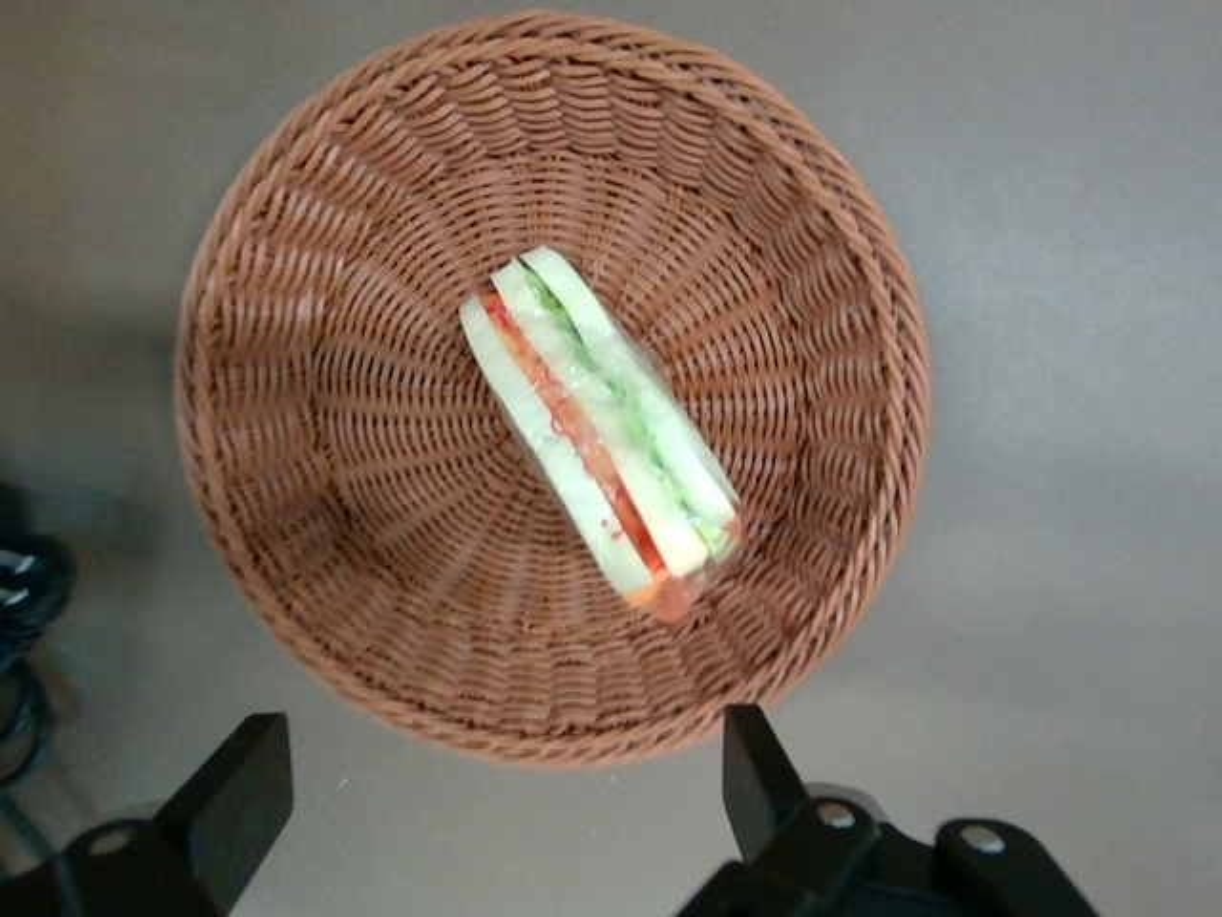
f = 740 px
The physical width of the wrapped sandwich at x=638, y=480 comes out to 0.048 meters.
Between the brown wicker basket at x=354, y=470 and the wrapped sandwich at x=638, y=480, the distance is 0.167 meters.
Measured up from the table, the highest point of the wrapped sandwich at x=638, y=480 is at 0.134 meters.
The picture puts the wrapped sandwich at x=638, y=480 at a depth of 0.227 meters.
